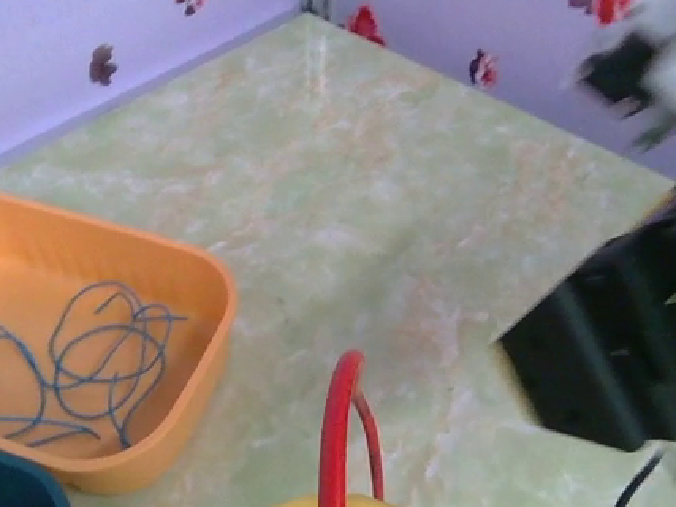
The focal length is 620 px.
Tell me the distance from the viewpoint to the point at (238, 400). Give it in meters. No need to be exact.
Looks like 0.41 m.
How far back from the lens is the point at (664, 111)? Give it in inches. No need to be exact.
About 8 in from the camera.
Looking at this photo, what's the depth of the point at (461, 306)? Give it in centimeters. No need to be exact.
It's about 47 cm away.
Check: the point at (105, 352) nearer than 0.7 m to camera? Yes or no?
yes
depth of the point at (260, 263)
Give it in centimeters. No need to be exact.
Close to 49 cm.
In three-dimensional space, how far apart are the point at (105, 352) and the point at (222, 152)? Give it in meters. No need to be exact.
It's about 0.24 m.
